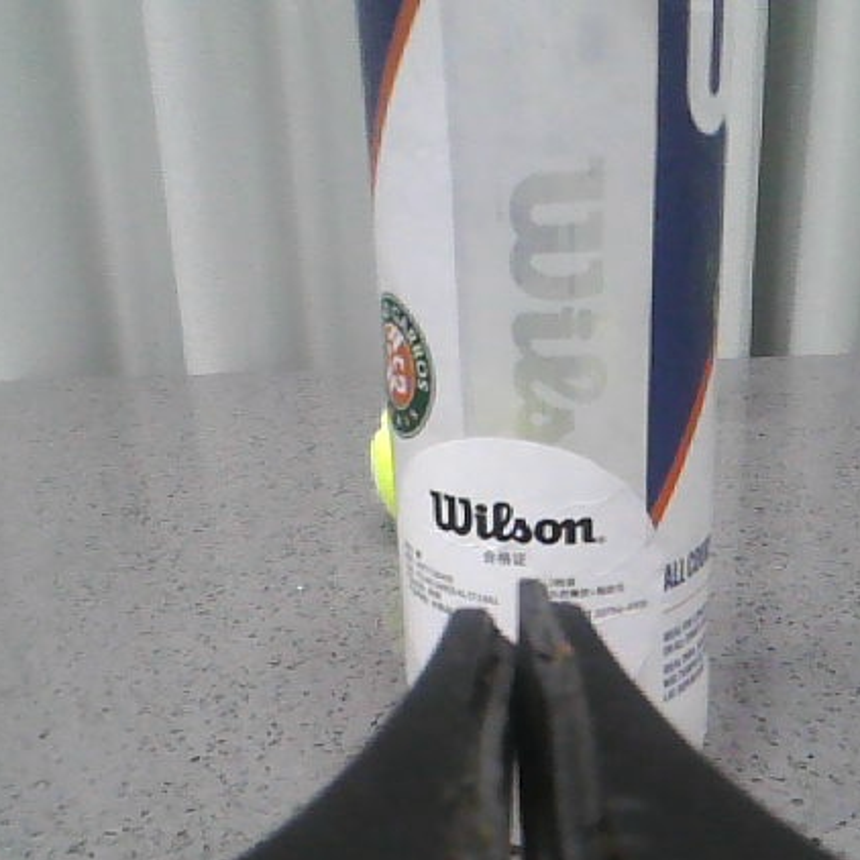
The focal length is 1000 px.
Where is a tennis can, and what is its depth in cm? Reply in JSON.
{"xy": [551, 347], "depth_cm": 18.9}
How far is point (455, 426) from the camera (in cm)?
20.0
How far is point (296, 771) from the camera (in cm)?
26.7
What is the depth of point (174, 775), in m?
0.27
